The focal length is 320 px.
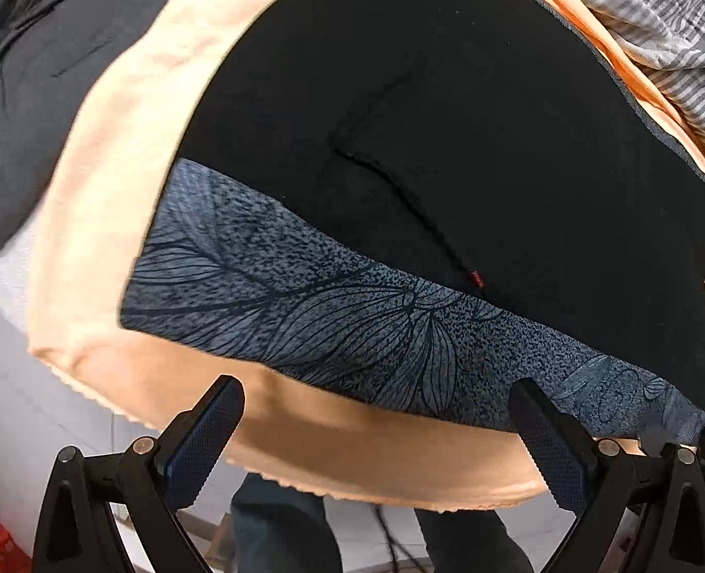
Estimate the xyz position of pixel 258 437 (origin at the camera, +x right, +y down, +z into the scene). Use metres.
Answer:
(-0.043, 0.068, 0.128)

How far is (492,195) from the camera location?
130 millimetres

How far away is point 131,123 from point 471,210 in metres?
0.16

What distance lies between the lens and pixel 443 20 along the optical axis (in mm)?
128

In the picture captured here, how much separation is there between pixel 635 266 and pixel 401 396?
19.4cm

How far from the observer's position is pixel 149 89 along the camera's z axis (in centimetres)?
10.7

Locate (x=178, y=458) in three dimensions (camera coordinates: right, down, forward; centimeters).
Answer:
(-4.5, 4.4, 6.4)

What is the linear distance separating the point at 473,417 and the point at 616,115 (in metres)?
0.27

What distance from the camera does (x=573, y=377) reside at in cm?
14.9

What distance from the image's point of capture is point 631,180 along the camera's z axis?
166 mm

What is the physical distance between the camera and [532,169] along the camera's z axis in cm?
13.7

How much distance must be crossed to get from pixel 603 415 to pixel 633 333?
0.06m

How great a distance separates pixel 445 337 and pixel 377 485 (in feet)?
0.28

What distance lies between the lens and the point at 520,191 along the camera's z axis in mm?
134

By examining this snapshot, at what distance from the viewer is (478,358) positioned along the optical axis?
13.4 centimetres

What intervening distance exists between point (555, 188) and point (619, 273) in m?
0.08

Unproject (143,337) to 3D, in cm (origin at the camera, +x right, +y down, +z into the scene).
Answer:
(-9.3, 2.2, 11.9)

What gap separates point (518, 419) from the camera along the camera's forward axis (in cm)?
9.5
